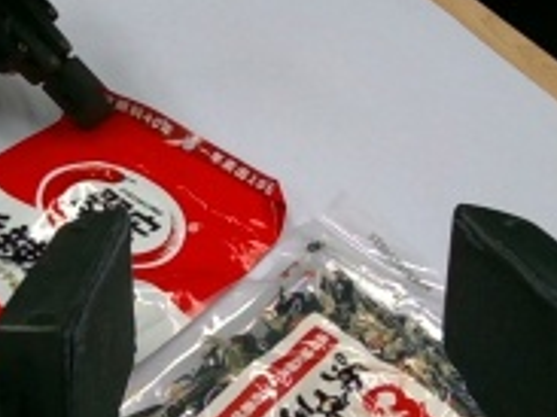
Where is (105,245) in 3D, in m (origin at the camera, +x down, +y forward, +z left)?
(0.005, 0.087, 0.023)

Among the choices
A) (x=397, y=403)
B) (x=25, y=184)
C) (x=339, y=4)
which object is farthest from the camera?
(x=339, y=4)

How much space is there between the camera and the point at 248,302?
31.4 cm

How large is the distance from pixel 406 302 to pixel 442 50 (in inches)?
10.68

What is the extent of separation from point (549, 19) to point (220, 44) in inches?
52.72

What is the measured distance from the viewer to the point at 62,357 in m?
0.067

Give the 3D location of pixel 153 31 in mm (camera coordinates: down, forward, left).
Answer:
(-130, 485, 93)

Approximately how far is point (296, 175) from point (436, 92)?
0.482ft

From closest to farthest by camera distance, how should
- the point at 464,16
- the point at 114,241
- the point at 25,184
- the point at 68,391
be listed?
the point at 68,391 → the point at 114,241 → the point at 25,184 → the point at 464,16

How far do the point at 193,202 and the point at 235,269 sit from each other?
0.167 ft

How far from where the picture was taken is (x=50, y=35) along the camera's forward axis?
1.191ft

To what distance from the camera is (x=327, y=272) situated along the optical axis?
0.333 meters

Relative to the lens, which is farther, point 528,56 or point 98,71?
point 528,56

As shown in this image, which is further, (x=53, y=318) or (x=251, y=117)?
(x=251, y=117)

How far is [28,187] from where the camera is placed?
13.92 inches

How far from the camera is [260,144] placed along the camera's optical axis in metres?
0.413

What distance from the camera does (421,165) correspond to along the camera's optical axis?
422 millimetres

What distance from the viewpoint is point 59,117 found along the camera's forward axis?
0.401m

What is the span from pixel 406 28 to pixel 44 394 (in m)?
0.518

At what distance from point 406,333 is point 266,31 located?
0.935 ft

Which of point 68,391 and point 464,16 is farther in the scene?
point 464,16

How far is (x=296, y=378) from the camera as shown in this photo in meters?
0.281

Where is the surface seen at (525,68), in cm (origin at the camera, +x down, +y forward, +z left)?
(-11.3, 54.5, -19.7)
